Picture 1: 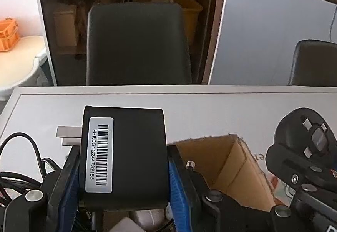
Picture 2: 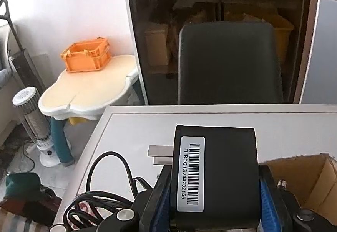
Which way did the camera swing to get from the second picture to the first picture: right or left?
right
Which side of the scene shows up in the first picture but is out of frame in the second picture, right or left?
right
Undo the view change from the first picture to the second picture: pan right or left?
right
